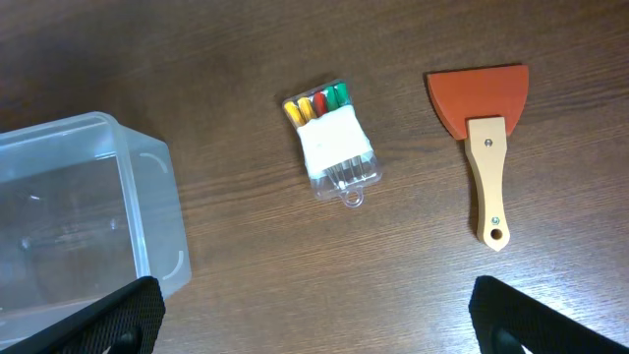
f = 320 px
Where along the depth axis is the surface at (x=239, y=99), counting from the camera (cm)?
Roughly 36.0 centimetres from the viewpoint.
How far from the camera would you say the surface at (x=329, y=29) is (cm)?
Roughly 35.1 centimetres.
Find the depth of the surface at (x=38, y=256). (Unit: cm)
It's roughly 38.1 centimetres from the lens.
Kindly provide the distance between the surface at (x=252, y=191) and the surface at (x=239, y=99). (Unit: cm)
About 10.4 centimetres apart.
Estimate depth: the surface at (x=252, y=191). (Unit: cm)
35.3 centimetres, roughly.
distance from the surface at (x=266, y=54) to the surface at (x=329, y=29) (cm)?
Around 7.5 centimetres.
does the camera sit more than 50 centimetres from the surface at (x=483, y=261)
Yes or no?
No.
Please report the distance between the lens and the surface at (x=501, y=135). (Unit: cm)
30.9 centimetres.
